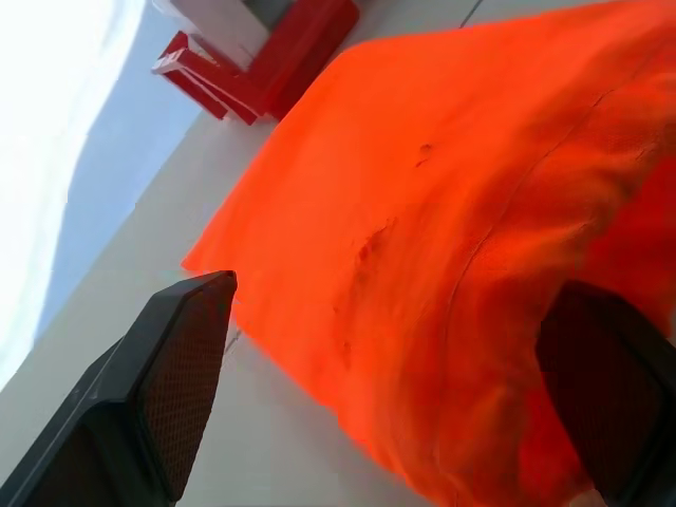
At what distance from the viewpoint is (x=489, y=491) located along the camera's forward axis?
6.9 cm

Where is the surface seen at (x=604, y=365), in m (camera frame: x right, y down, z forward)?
(0.046, 0.019, 0.070)

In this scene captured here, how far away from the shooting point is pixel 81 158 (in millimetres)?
669

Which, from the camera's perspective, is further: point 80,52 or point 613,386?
point 80,52

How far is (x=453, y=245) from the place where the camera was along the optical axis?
0.255 ft

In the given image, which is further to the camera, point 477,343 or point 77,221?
point 77,221

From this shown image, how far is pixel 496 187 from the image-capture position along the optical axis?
7.7 centimetres

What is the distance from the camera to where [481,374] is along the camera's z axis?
71mm

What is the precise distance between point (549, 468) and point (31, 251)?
810 millimetres

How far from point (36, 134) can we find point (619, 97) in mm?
772

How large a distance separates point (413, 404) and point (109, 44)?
757 millimetres

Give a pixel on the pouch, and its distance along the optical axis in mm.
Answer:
[443,243], 80 mm

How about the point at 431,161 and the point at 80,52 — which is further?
the point at 80,52

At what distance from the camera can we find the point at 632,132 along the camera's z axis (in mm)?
72

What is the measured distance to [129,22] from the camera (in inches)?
25.14

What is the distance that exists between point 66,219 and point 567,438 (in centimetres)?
79.0

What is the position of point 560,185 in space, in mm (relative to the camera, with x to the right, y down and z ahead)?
(39, -12, 73)

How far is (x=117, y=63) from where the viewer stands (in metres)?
0.649
